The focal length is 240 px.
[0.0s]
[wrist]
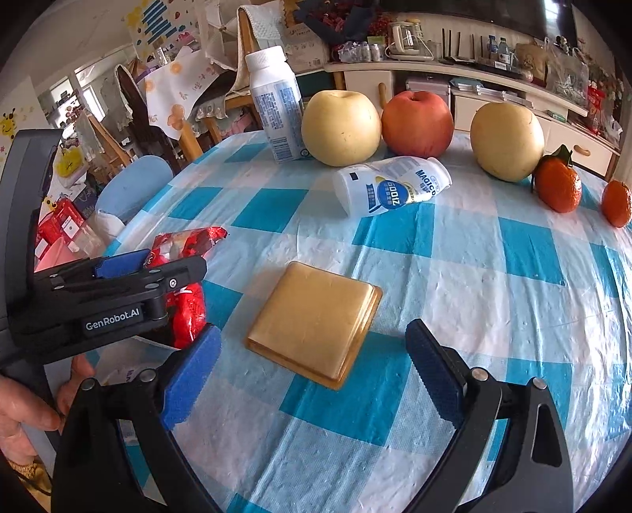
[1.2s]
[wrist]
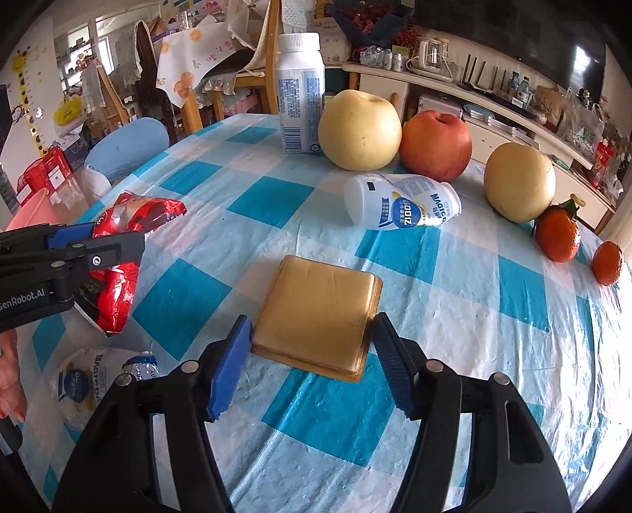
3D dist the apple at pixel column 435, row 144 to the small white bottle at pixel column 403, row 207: 8.9 cm
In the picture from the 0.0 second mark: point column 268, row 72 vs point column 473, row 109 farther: point column 473, row 109
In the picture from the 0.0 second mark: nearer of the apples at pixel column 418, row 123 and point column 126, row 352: point column 126, row 352
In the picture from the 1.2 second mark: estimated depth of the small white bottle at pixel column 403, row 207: 14.6 cm
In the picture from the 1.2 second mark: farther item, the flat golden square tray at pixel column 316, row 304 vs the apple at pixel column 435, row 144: the apple
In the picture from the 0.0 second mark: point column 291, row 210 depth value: 20.0 cm
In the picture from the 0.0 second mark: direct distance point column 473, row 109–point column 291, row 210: 117.3 cm
